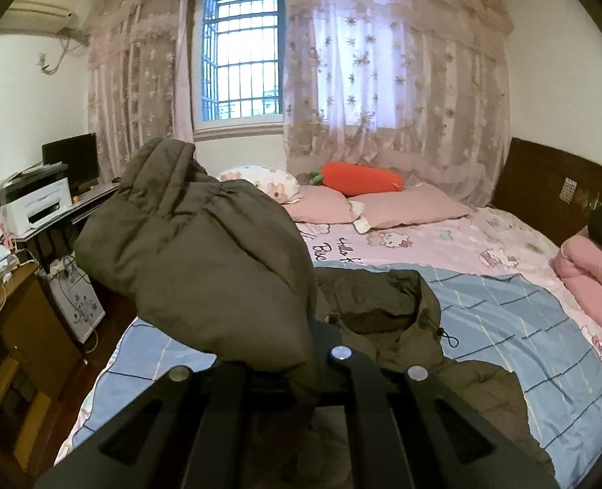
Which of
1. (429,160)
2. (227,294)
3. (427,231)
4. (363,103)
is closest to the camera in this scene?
(227,294)

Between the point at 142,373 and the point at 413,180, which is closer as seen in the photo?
the point at 142,373

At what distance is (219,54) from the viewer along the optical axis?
4.018 ft

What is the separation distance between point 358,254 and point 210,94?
4.580 ft

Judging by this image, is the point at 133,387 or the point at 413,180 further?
the point at 413,180

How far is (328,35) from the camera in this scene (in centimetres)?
100.4

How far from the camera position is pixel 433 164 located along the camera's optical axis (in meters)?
1.371

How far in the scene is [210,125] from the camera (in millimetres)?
1335

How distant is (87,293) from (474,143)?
2584 millimetres

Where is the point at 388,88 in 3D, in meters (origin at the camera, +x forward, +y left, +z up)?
(1.154, -0.509, 0.895)

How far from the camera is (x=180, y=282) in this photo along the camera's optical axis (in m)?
0.083

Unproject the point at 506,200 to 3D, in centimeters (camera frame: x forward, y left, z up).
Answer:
(133.8, -152.4, 31.7)

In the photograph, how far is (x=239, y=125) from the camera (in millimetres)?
1313

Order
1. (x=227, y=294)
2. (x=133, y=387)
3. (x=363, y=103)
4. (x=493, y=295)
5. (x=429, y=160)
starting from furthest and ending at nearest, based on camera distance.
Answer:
(x=429, y=160) > (x=363, y=103) > (x=493, y=295) > (x=133, y=387) > (x=227, y=294)

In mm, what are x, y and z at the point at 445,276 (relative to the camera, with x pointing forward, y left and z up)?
(697, -470, -106)

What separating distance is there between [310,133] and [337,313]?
1.117 metres

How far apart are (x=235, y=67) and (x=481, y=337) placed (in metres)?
1.849

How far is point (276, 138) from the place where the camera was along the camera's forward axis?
4.396ft

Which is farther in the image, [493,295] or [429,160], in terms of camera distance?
[429,160]

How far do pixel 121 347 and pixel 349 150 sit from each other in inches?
55.10

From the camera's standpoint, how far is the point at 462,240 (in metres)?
0.935

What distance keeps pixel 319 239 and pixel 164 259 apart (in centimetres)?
89.0

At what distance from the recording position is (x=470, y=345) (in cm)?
44.7
